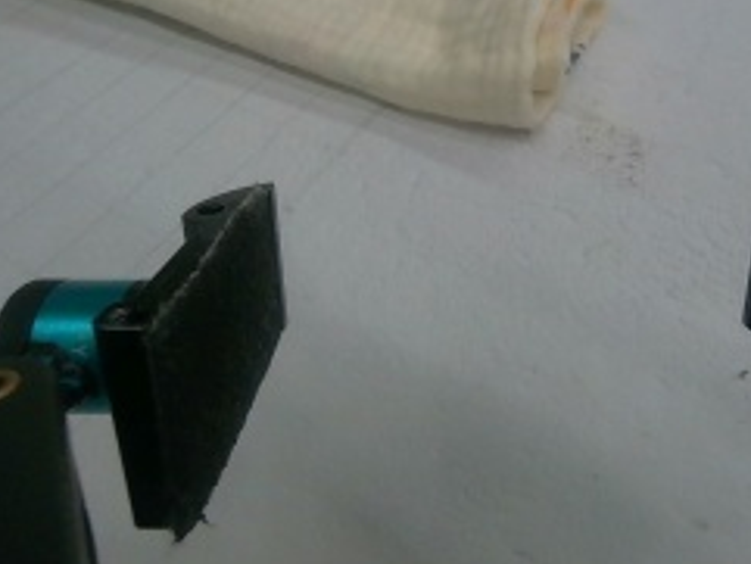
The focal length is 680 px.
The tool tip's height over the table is two inches.
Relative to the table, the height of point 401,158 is zero inches.
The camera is five inches above the table.
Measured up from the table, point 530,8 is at one inch.
